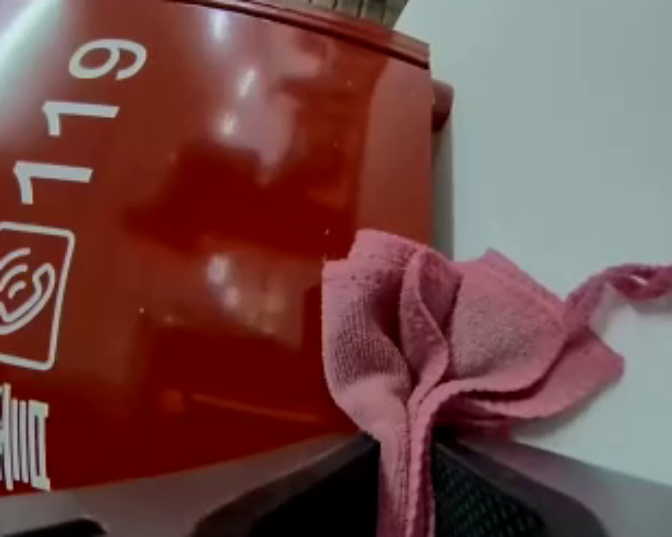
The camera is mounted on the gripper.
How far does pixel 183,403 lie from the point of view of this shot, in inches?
3.9

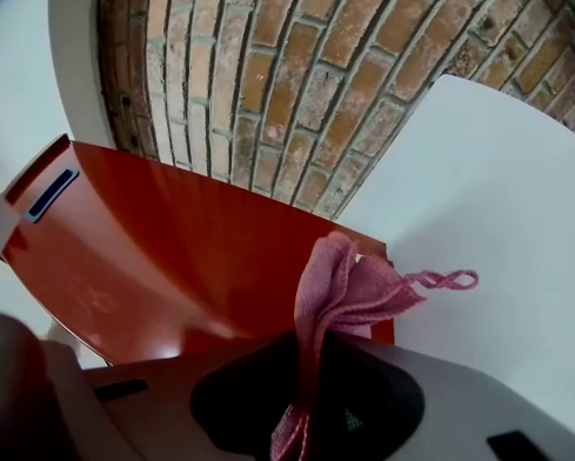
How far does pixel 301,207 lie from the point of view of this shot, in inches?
19.2

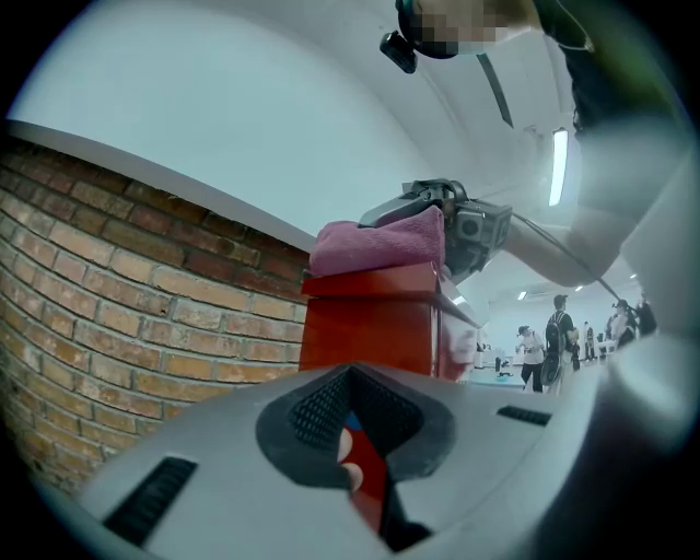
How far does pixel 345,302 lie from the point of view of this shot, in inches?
6.9

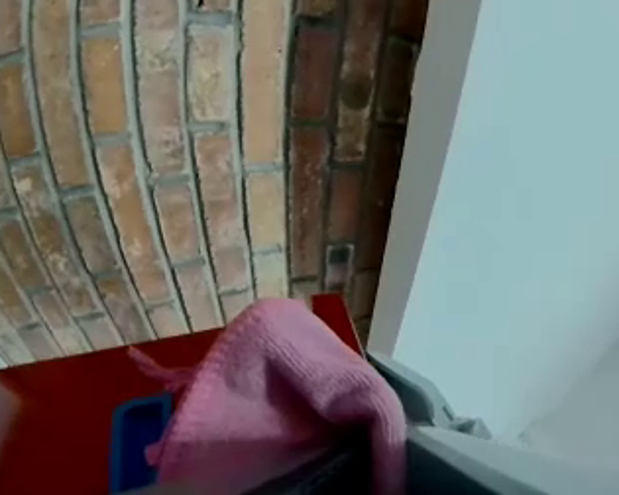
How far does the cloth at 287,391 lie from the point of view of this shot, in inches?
4.1

